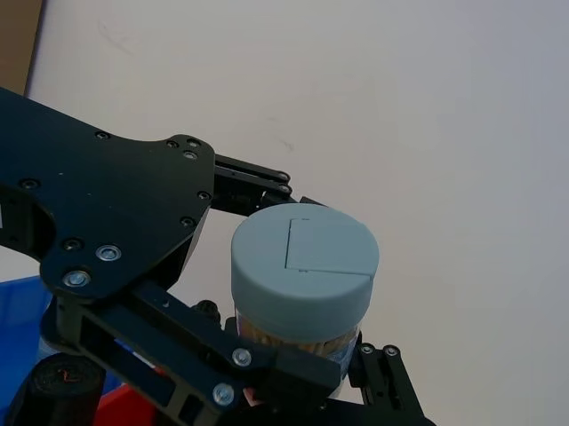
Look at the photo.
**Distance from camera: which is greater, point [57, 39] or point [458, 161]?**
point [57, 39]

**What is the distance between the camera and point [196, 185]? Report lengths in centimetres.**
14.0

**How far into the scene is point [331, 335], counting from the camera? Report lengths in centimetres.**
11.8

**Which is the far one, point [545, 293] or point [331, 25]?**
point [331, 25]

**How far away from the viewer does point [169, 382] sit? Report lengths in centimetres.**
10.2

